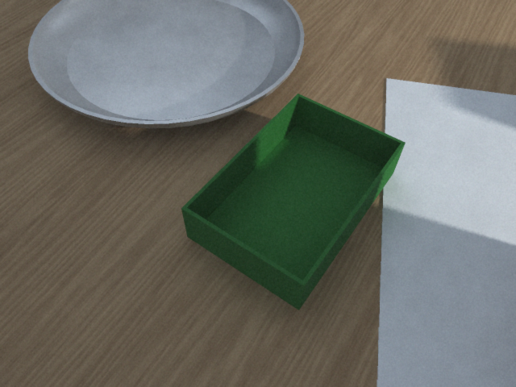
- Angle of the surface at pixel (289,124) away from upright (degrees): 0
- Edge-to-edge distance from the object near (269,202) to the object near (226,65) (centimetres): 2.5
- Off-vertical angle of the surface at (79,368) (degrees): 90
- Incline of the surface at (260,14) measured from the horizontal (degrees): 26
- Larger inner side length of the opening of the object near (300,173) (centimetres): 13.3
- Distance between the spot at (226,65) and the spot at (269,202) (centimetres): 16.3
